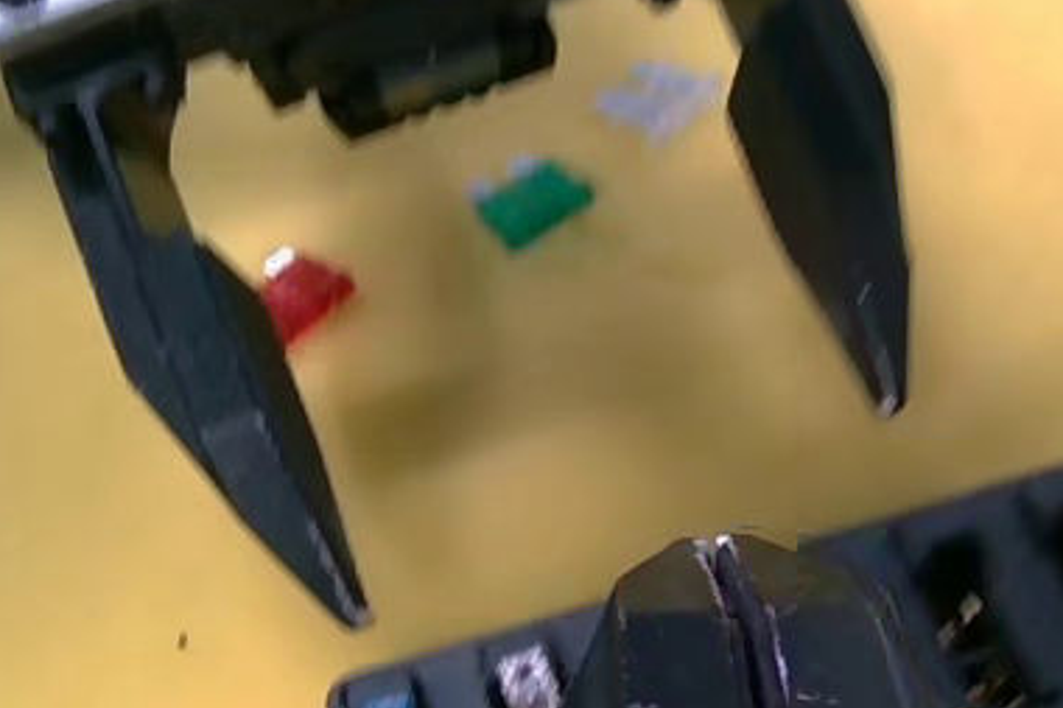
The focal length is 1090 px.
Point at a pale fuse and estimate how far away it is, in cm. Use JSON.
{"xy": [661, 96], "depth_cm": 20.8}
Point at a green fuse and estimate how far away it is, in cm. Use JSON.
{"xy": [535, 205], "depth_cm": 19.1}
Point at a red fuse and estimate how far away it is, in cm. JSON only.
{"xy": [306, 298], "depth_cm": 18.0}
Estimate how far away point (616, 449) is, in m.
0.17
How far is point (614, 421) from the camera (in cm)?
17.0
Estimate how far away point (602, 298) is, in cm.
18.3
